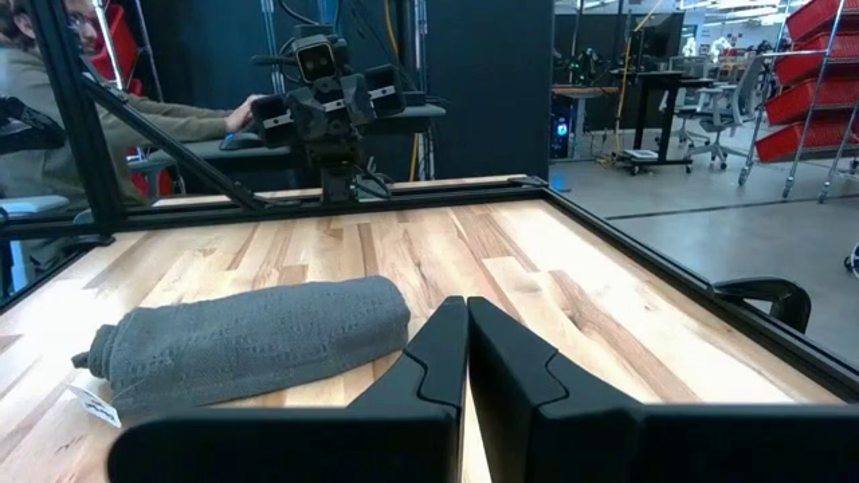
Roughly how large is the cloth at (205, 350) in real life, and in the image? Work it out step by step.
Actual size ≈ 24.2 cm
Edges: (90, 369), (408, 319)
Size in the image = √((408 − 90)² + (369 − 319)²) = 322 px
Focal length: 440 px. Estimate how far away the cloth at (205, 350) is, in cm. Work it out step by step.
Distance from the camera = focal length × actual size ÷ size in the image = 440 × 24.2 ÷ 322 = 33.1 cm
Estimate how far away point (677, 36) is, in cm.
421.5
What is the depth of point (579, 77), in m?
4.768
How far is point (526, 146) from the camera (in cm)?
277.3
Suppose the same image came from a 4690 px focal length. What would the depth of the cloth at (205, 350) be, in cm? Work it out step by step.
Distance from the camera = focal length × actual size ÷ size in the image = 4690 × 24.2 ÷ 322 = 352.5 cm
